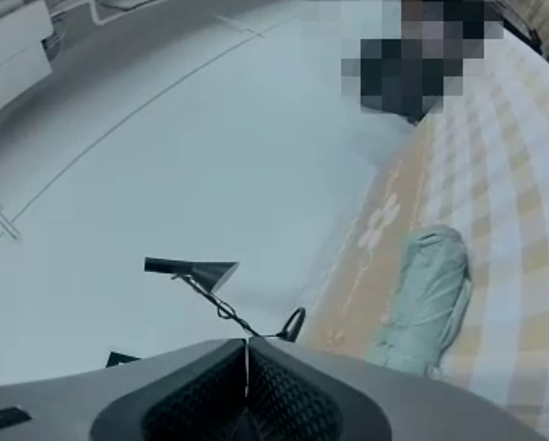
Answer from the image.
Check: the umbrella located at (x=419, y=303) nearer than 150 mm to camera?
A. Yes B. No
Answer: B
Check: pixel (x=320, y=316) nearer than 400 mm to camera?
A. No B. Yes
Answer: A
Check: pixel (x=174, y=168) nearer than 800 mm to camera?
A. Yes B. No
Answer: B
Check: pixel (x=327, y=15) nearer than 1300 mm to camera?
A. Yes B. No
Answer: B
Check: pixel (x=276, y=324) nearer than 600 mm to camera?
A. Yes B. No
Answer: B
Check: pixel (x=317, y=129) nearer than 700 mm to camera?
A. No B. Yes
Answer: A
